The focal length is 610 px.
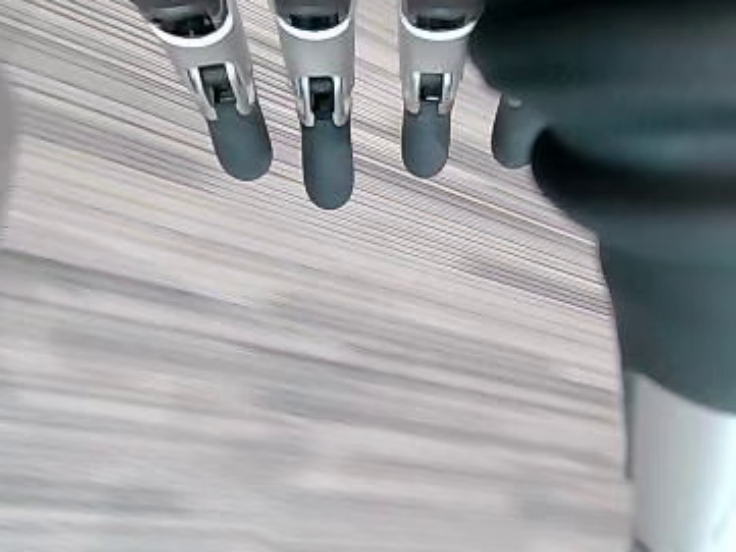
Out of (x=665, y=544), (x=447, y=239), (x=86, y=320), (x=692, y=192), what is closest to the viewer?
(x=692, y=192)

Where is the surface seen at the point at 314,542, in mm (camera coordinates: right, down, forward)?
(-52, 268, 617)

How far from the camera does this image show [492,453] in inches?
28.31

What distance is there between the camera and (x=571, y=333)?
0.777 meters

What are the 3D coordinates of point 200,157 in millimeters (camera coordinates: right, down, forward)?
(-152, -109, 565)

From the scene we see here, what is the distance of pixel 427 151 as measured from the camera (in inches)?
6.41

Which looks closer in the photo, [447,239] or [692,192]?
[692,192]

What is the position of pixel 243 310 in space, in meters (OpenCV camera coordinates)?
(-0.116, 0.032, 0.582)

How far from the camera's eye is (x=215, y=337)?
57.0 centimetres

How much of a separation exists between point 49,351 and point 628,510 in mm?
728

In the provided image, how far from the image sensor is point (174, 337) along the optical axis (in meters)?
0.553

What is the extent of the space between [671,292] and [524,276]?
70.1 cm

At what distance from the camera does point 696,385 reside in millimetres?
62

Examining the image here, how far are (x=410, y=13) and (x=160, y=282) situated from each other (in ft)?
1.575

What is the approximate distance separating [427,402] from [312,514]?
16.9 centimetres

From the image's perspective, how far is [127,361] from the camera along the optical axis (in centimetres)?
53.5

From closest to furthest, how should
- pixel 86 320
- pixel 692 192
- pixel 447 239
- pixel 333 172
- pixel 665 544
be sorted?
pixel 692 192 → pixel 665 544 → pixel 333 172 → pixel 86 320 → pixel 447 239

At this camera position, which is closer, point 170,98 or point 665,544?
point 665,544

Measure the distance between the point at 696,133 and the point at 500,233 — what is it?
2.265 ft

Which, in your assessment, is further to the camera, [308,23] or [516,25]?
[308,23]

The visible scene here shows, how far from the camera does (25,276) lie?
0.499 metres

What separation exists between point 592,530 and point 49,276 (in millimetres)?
699

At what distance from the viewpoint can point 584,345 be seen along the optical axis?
2.580ft
